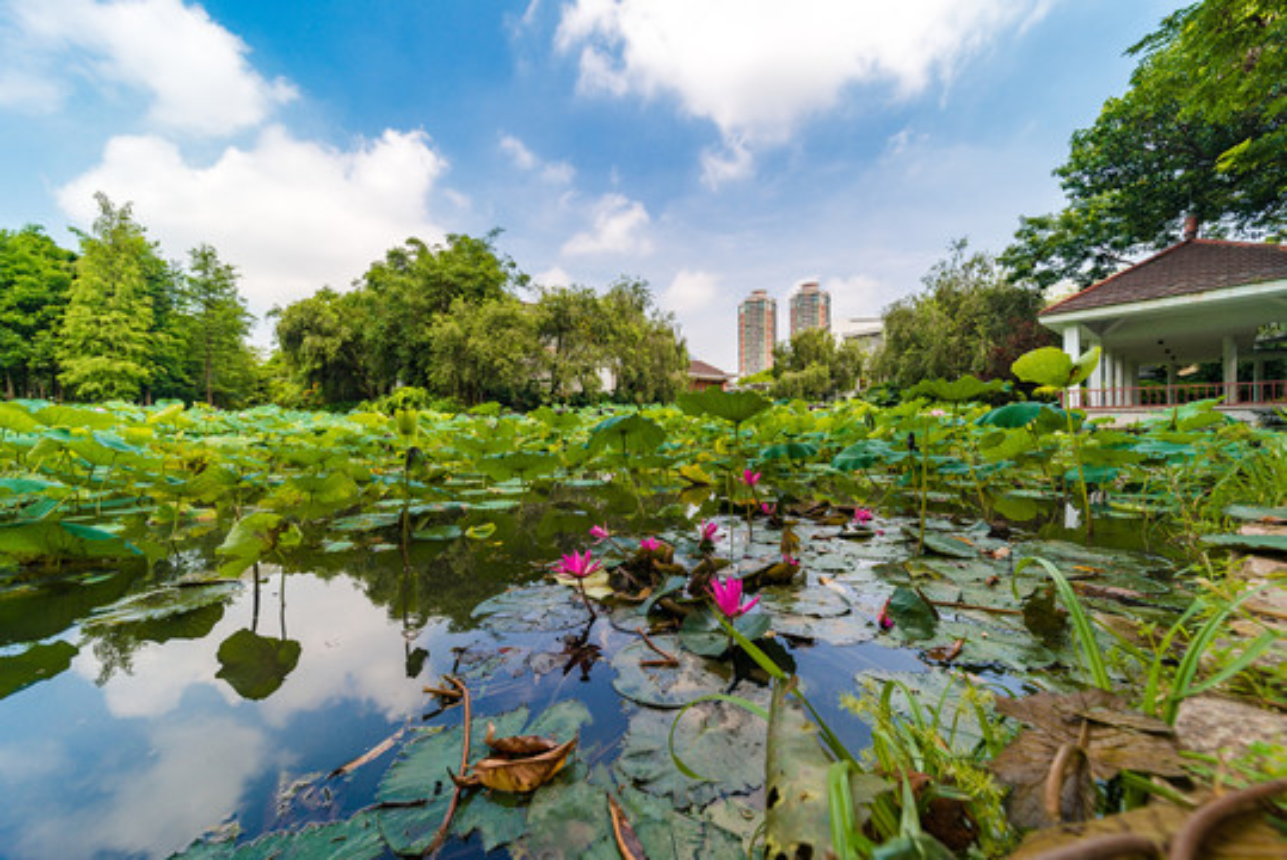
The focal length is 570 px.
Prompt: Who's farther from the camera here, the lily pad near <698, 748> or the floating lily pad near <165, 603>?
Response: The floating lily pad

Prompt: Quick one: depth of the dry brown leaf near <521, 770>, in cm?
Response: 83.0 cm

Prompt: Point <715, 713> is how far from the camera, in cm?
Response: 99.8 cm

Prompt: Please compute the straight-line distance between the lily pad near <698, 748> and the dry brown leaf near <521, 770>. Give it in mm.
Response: 282 mm

